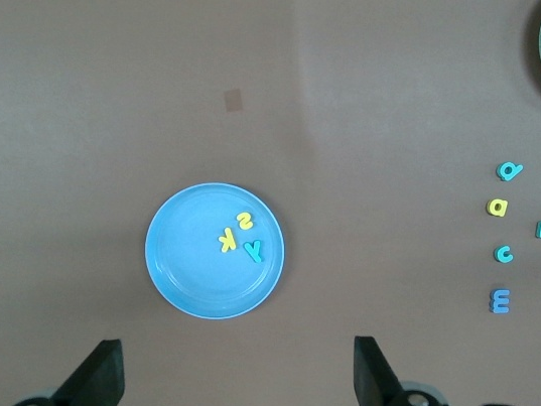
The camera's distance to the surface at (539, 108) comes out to 56.7 centimetres.
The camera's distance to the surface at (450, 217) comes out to 58.2 centimetres.
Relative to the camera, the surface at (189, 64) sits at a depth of 54.8 centimetres.
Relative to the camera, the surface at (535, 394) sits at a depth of 61.7 centimetres.
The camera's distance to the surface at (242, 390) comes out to 60.5 centimetres.
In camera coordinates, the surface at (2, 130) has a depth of 55.2 centimetres.
